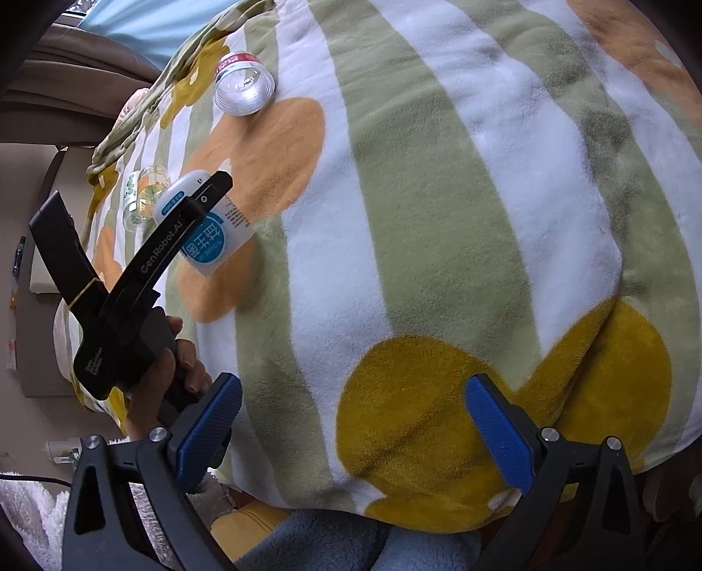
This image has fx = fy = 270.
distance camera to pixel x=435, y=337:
13.2 centimetres
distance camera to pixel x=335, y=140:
17.1 centimetres
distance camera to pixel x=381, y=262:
14.9 centimetres
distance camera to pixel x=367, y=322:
15.1 centimetres
